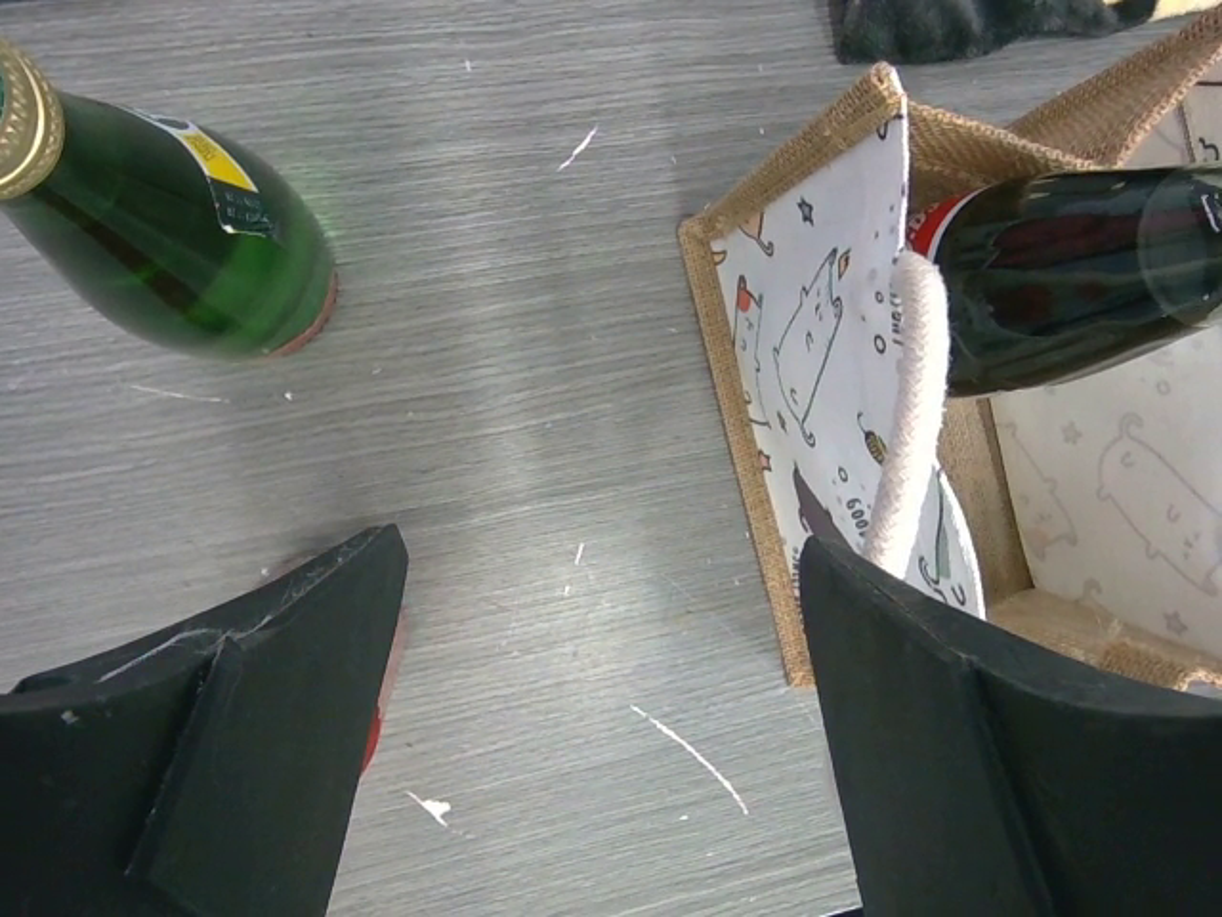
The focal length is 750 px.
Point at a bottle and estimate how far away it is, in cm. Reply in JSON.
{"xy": [167, 224], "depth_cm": 17.2}
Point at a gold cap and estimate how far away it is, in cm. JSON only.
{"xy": [31, 115], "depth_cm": 12.6}
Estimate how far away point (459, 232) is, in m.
0.312
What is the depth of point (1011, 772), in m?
0.072
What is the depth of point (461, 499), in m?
0.319
